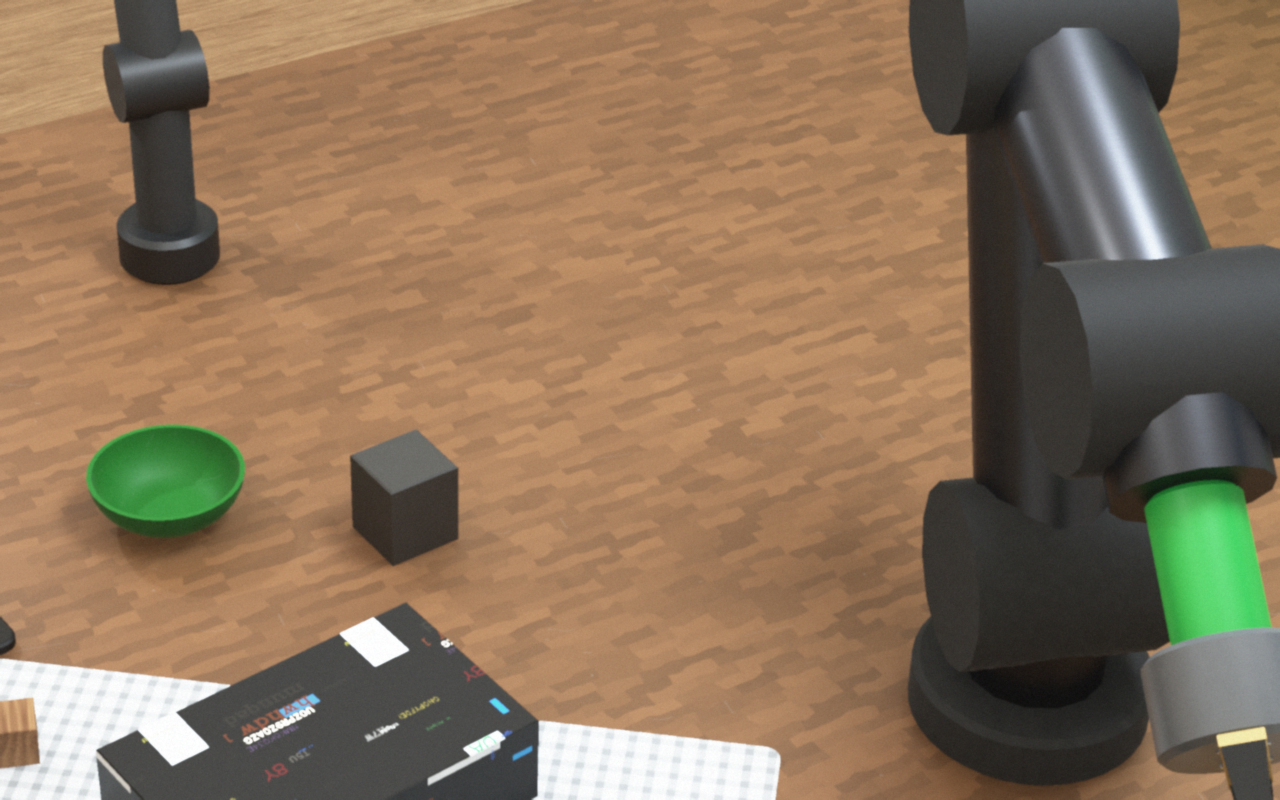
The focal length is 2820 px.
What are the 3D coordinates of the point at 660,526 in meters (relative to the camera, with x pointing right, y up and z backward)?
(0.013, -0.078, -1.752)

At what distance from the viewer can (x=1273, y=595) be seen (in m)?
1.72

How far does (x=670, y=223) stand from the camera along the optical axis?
2.03 metres

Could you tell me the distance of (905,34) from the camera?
227.3 centimetres

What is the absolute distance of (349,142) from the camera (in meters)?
2.11

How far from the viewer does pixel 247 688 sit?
1.53 m

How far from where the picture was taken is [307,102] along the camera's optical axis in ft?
7.07

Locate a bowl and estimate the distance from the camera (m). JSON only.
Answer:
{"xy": [166, 479], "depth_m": 1.765}

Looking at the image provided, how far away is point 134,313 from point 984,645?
0.69 metres

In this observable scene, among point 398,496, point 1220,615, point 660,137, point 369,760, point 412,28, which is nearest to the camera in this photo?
point 1220,615

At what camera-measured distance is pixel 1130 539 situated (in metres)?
1.52

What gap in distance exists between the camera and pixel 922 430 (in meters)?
1.84

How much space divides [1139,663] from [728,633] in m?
0.24

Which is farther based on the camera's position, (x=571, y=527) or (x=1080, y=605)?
(x=571, y=527)

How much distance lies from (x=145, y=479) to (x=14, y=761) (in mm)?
256

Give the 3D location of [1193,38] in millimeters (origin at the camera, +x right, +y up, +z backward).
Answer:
(448, 292, -2284)

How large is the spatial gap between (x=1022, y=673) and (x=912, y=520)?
0.22 metres

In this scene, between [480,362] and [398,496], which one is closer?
[398,496]
